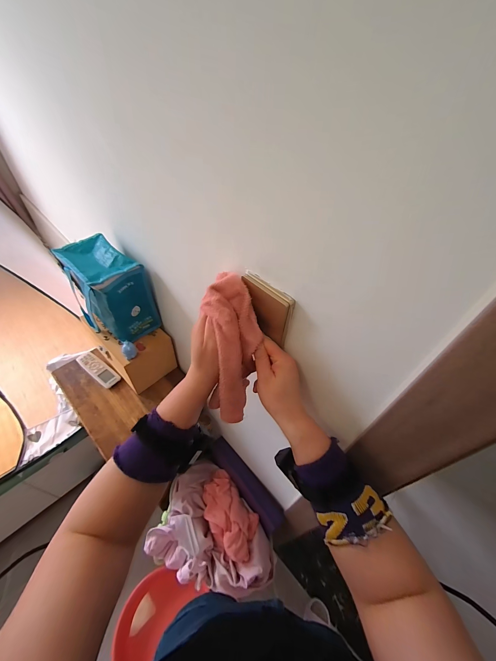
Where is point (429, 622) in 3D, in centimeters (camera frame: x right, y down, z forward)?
(17.0, 27.4, 23.6)

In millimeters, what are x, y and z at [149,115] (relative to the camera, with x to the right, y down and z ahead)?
(-502, -1097, 1281)

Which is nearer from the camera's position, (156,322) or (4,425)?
(156,322)

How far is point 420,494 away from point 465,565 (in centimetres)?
27.7

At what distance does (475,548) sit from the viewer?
45.00 inches

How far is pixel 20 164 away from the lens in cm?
116.1

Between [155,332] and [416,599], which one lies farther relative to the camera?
[155,332]

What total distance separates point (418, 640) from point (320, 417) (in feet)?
0.738

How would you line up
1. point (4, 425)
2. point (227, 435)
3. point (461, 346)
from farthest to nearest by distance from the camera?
point (4, 425) > point (227, 435) > point (461, 346)

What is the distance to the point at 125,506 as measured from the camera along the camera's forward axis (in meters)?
0.308

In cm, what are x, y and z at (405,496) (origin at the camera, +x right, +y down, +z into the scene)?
(83.0, 87.5, 132.2)

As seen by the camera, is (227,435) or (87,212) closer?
(227,435)

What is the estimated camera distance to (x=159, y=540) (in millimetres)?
821

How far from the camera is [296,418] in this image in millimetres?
321

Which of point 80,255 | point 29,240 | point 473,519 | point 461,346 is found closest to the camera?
point 461,346

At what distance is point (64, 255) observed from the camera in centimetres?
60.8

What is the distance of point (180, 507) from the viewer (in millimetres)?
781

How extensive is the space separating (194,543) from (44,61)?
1847 millimetres

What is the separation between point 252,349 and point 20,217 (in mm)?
1880

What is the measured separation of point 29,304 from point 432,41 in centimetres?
190.3

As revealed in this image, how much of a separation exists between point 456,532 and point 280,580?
854mm

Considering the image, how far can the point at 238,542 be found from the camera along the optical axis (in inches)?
28.55

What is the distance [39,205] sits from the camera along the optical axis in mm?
1243
